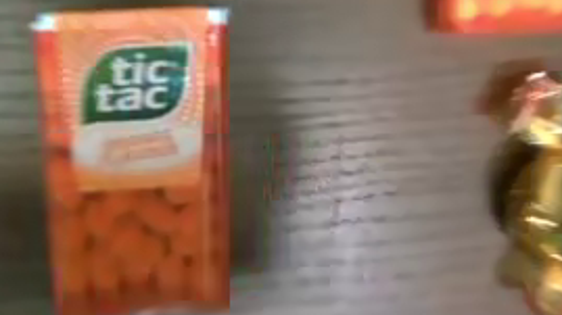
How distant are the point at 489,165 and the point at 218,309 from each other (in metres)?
0.074

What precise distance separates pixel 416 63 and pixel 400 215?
1.42 inches

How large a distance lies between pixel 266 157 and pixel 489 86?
5.6cm

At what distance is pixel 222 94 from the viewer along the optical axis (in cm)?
13.6

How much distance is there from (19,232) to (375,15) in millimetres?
93

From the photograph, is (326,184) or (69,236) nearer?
(69,236)

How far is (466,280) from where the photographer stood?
0.175 metres

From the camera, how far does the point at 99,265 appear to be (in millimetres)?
137

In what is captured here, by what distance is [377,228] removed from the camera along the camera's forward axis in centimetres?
16.6

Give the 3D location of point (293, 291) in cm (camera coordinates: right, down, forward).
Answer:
(0.2, 3.1, 16.4)

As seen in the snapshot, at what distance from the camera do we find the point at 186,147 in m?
0.136

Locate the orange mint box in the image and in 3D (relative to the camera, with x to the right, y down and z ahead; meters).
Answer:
(136, 159), at (-0.029, 0.000, 0.133)

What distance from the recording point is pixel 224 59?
13.5cm

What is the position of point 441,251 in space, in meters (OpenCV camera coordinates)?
(0.038, 0.022, 0.172)

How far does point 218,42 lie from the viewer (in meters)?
0.133

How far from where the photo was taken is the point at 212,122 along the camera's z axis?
13.6cm

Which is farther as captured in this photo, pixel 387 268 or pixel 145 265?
pixel 387 268
